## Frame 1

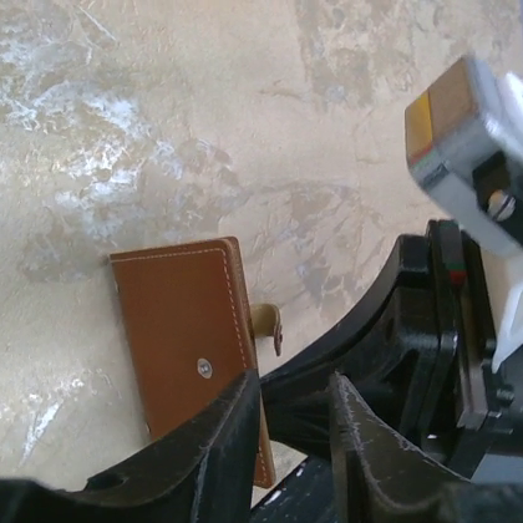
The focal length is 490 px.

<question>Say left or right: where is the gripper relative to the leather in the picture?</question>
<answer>Right.</answer>
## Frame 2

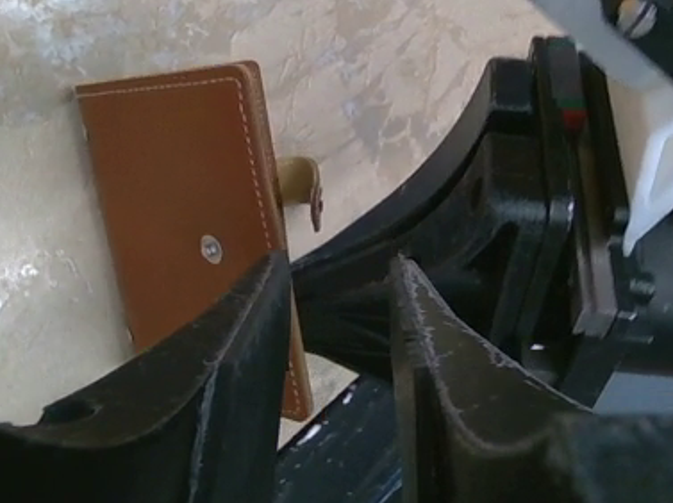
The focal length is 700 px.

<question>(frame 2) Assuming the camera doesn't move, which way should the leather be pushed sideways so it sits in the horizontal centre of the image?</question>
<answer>Right.</answer>
